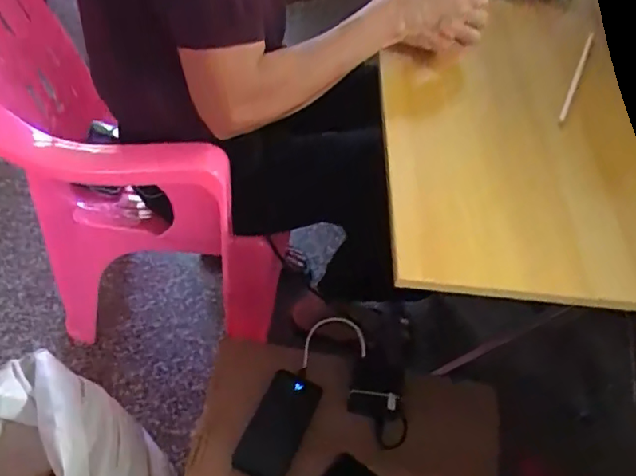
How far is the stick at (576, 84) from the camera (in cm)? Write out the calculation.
Endpoints: (593, 32), (560, 124)
True size ≈ 12.5 cm
Size in the image = √((593 − 560)² + (124 − 32)²) = 98 px
Focal length ≈ 570 px
Depth = focal length × true size / size in the image = 570 × 12.5 / 98 = 72.7 cm
